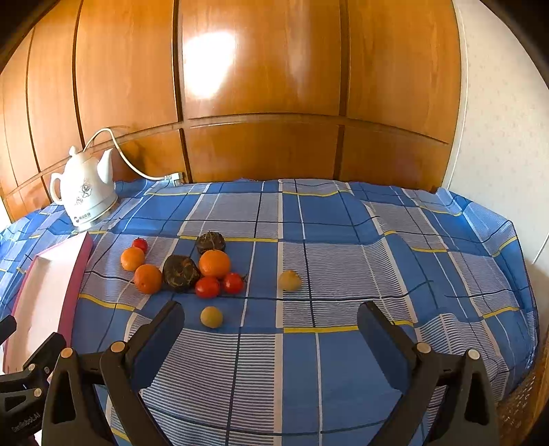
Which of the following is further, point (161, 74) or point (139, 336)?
point (161, 74)

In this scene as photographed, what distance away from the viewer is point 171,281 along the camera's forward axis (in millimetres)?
240

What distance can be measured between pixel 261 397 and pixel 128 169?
2.109 ft

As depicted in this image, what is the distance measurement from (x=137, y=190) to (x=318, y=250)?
1.663 ft

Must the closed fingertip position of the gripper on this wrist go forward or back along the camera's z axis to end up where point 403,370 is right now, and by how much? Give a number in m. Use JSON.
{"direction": "back", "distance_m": 0.073}

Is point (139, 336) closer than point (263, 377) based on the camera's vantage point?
Yes

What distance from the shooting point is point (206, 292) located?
0.237 m

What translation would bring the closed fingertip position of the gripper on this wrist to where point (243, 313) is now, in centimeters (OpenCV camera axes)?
(-3.2, 4.8, 10.0)

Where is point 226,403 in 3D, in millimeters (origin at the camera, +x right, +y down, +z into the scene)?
(-40, 148, 146)

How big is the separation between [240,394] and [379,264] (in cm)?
25.4

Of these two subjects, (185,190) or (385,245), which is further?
(185,190)

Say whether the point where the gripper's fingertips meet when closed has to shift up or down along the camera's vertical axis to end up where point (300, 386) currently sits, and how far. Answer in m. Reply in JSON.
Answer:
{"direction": "down", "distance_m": 0.098}

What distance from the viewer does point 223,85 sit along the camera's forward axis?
1.237 feet

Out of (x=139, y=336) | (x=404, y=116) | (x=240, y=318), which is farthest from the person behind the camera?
(x=404, y=116)

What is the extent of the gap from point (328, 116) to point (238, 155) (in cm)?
24.0

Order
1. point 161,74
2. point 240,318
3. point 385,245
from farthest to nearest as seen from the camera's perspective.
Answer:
point 161,74, point 385,245, point 240,318

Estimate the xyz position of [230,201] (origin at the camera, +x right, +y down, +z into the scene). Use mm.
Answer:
(-82, -79, 427)

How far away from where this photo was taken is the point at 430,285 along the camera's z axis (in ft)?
0.680

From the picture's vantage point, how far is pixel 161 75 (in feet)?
1.123

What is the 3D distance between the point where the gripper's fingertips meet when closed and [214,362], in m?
0.115

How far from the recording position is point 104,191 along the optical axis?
37.4cm

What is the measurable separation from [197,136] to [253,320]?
1.468ft

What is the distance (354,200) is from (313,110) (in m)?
0.231

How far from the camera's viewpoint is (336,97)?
39.1cm

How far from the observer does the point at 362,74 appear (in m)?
0.345

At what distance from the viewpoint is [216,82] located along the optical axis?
1.216 feet

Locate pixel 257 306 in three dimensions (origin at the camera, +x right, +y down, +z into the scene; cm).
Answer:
(-1.5, 7.8, 23.8)
